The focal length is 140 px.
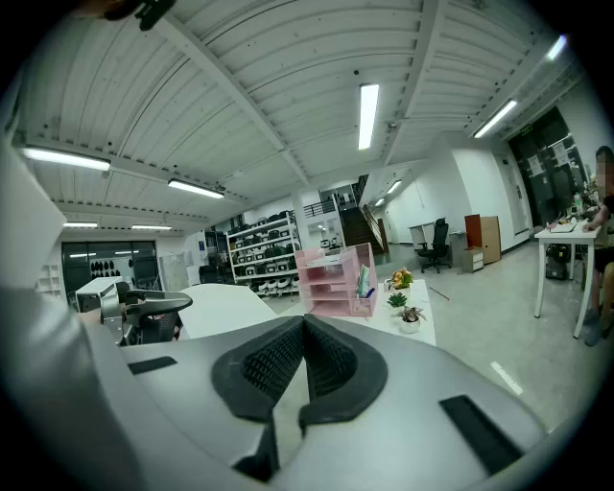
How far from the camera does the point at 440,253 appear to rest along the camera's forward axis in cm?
231.0

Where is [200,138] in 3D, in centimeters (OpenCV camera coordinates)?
(-151.9, -149.1, 152.0)

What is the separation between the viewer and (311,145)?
7.663 ft

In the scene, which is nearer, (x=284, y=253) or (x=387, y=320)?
(x=387, y=320)

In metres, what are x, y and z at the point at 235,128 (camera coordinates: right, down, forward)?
(-0.984, -1.596, 1.579)

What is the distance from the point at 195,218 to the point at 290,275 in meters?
3.78

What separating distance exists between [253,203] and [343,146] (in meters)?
2.81

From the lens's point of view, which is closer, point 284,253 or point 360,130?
point 360,130

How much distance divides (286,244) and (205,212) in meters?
2.93

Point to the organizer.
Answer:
[336,281]

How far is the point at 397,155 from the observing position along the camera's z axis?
9.520 ft

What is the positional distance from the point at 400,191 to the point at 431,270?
11.197ft

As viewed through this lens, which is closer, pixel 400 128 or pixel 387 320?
pixel 387 320

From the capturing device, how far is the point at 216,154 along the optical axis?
1967mm

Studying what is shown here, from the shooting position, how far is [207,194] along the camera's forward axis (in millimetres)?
2482

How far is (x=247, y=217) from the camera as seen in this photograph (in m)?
5.29

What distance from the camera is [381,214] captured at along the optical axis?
16.971 ft

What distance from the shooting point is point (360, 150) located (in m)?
2.67
